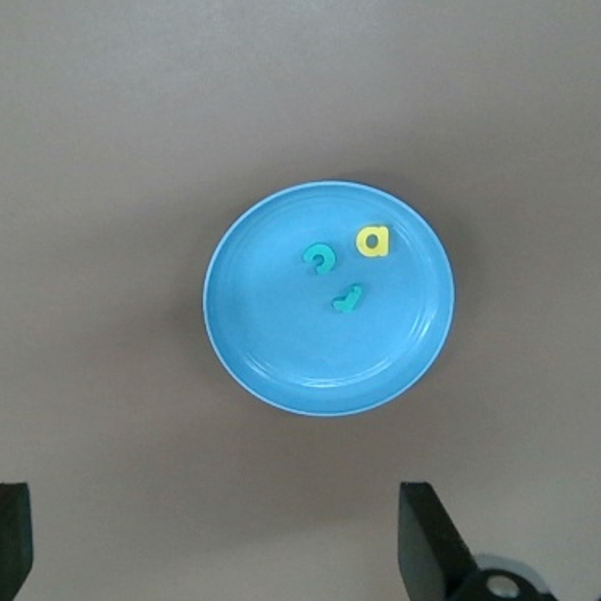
**How far ahead along the tool axis is the blue plate @ [332, 294] from the TCP in centimetres?**
34.7 centimeters

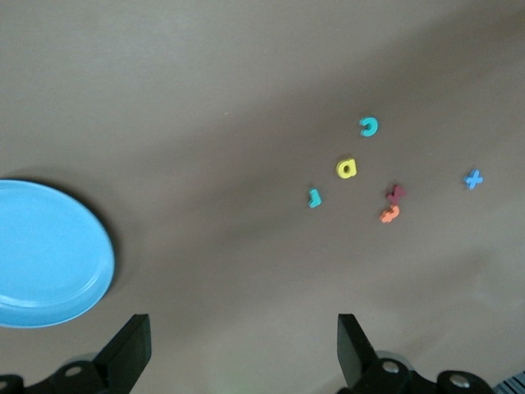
**How far ahead along the tool axis is the blue plate @ [57, 258] from the TCP in centimetres?**
23.3 centimeters

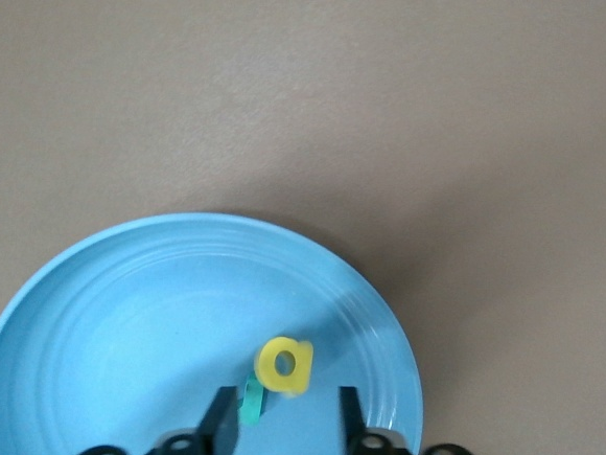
**How far ahead along the tool axis is the blue plate @ [113, 349] from the TCP in centimetres?**
3.0 centimeters

